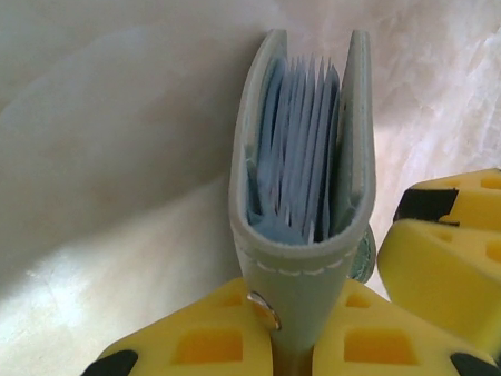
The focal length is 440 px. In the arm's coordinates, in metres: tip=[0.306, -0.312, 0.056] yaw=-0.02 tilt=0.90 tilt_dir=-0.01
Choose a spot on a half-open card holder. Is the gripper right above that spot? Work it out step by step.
Half-open card holder: at (297, 258)
Going straight down, the gripper lands at: (175, 232)
Gap right in the image ≈ -0.019 m, ignoring height (the point only appears right of the landing spot because of the viewpoint)
Gap up in the image ≈ 0.034 m, ignoring height (the point only appears below the landing spot because of the viewpoint)
Image right, in the arm's axes = (cos(yaw), sin(yaw)) = (cos(-0.02), sin(-0.02)) = (1.000, -0.020)
Image up, in the arm's axes = (-sin(yaw), cos(yaw)) = (0.020, 1.000)
Move = gap right × image right + gap up × image up = -0.019 × (1.000, -0.020) + 0.034 × (0.020, 1.000) = (-0.018, 0.034) m
Goal = tip + move = (0.306, -0.312) + (-0.018, 0.034) = (0.288, -0.278) m
Length of the move = √((-0.018)² + 0.034²) = 0.038 m
Lined up (within 0.02 m)? 0.038 ≥ 0.02, so no
